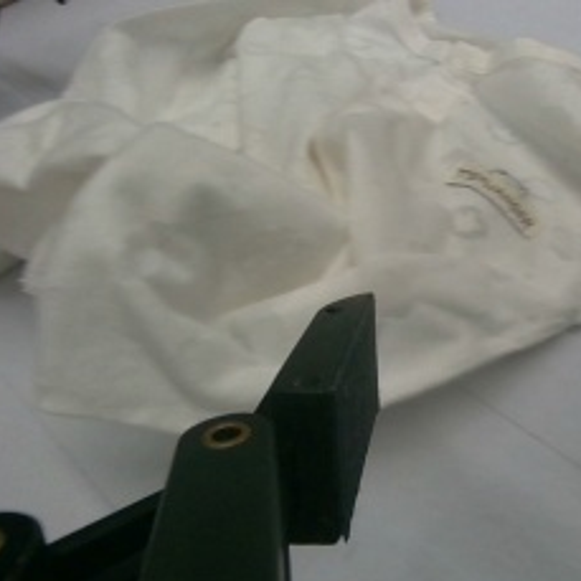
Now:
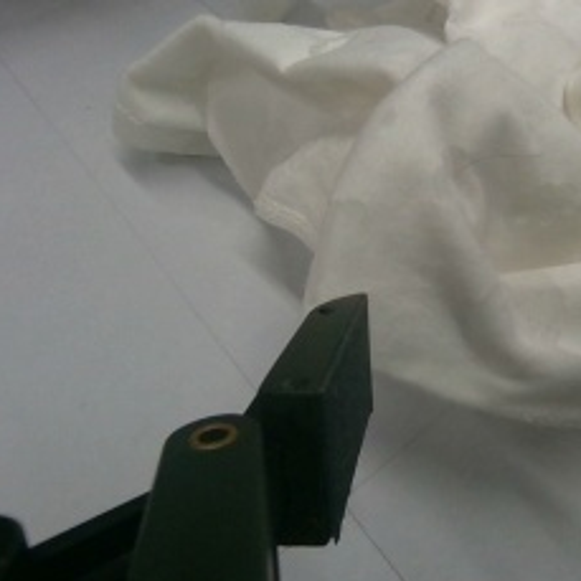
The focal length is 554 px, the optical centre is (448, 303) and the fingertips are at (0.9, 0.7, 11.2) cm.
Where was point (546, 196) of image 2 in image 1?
[264, 241]
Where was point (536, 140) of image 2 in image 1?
[242, 198]
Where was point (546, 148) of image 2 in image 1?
[255, 202]
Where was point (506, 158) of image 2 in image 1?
[215, 218]
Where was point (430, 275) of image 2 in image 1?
[136, 337]
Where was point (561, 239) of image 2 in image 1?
[291, 271]
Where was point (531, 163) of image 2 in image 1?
[242, 217]
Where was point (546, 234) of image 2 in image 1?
[275, 270]
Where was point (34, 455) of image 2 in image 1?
out of view
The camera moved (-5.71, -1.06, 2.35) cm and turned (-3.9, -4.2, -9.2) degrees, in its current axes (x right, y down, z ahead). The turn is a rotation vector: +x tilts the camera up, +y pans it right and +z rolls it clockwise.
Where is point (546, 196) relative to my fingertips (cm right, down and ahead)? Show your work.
Same point in image 1: (264, 241)
Lens distortion: small
Without the rotation = (264, 241) rotated by (3.9, 4.2, 9.2) degrees = (321, 179)
Shift in x = 321 - 546 = -225 px
Pixels from centre = 321 - 448 = -127 px
Depth = (focal length × move right - pixels from centre × move ahead) / shift = (554 × (-5.71) - (-127) × 2.35) / (-225) = (-3163.34 - (-298.45)) / (-225) = -2864.89 / (-225) = 12.7 cm
Right of the camera = (x - centre x) × depth / focal length = (546 - 448) × 12.7 / 554 = 2.2 cm
Down from the camera = (y - centre y) × depth / focal length = (196 - 303) × 12.7 / 554 = -2.5 cm
Offset = (right, down, depth) - fingertips = (2.2, -2.5, 12.7) - (0.9, 0.7, 11.2) = (1.3, -3.2, 1.5) cm
Between the fingers? no
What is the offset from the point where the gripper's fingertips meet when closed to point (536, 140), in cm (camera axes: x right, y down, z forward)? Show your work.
Same point in image 1: (242, 198)
Lens distortion: small
Without the rotation = (242, 198) rotated by (3.9, 4.2, 9.2) degrees = (306, 133)
Shift in x = 306 - 536 = -230 px
Pixels from centre = 306 - 448 = -142 px
Depth = (focal length × move right - pixels from centre × move ahead) / shift = (554 × (-5.71) - (-142) × 2.35) / (-230) = (-3163.34 - (-333.7)) / (-230) = -2829.64 / (-230) = 12.3 cm
Right of the camera = (x - centre x) × depth / focal length = (536 - 448) × 12.3 / 554 = 2.0 cm
Down from the camera = (y - centre y) × depth / focal length = (140 - 303) × 12.3 / 554 = -3.6 cm
Offset = (right, down, depth) - fingertips = (2.0, -3.6, 12.3) - (0.9, 0.7, 11.2) = (1.1, -4.3, 1.1) cm
Between the fingers? no
